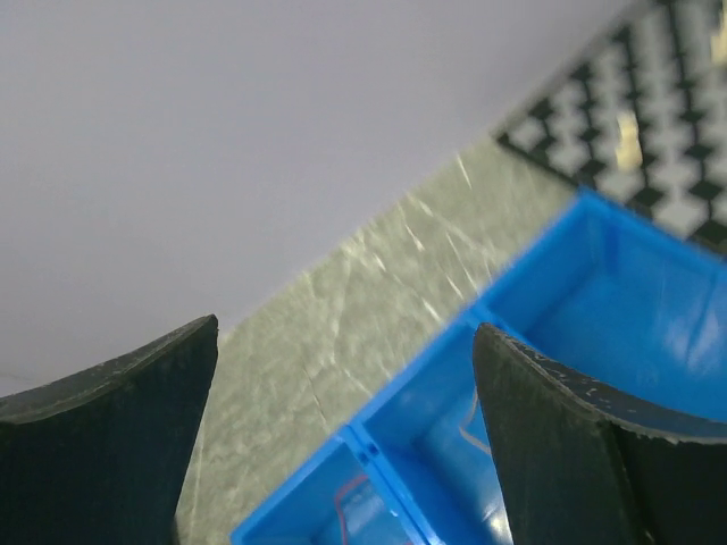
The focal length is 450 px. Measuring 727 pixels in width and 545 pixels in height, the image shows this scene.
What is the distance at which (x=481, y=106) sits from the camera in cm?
60.4

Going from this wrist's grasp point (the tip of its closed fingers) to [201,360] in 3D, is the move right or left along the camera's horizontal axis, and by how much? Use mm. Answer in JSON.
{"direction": "left", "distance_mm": 42}

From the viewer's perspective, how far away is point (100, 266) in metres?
0.543

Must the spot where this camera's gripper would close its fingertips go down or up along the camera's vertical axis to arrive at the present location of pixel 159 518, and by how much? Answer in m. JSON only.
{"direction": "down", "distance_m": 0.041}

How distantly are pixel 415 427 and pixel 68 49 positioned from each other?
47.7cm

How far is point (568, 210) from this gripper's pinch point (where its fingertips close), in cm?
33.2

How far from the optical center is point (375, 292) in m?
0.600

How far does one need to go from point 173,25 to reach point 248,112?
0.109m

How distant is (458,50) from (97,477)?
57.6 cm

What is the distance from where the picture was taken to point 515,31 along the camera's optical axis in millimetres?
548

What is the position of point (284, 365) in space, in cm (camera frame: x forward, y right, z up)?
(61.2, -10.6, -12.3)

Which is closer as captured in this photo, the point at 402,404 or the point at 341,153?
the point at 402,404

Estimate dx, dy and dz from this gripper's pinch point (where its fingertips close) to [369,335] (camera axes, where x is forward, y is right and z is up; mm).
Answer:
(423, 16, -59)

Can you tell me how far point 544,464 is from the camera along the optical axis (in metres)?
0.090

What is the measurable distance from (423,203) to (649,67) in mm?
323

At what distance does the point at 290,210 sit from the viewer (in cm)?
59.9

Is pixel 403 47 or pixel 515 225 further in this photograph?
pixel 515 225

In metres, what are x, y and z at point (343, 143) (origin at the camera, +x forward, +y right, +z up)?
(0.562, -0.023, 0.167)

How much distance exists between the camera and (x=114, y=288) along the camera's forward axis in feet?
1.880

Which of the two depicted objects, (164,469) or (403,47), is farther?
(403,47)

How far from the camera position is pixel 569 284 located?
0.462 metres

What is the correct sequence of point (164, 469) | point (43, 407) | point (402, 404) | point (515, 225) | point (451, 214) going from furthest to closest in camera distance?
point (451, 214), point (515, 225), point (402, 404), point (164, 469), point (43, 407)

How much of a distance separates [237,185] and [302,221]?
110 mm

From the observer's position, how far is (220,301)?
65.7cm

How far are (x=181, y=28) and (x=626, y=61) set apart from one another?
0.531m

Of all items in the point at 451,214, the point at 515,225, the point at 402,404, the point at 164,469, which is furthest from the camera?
the point at 451,214

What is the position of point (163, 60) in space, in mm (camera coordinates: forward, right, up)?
(420, -190, 205)
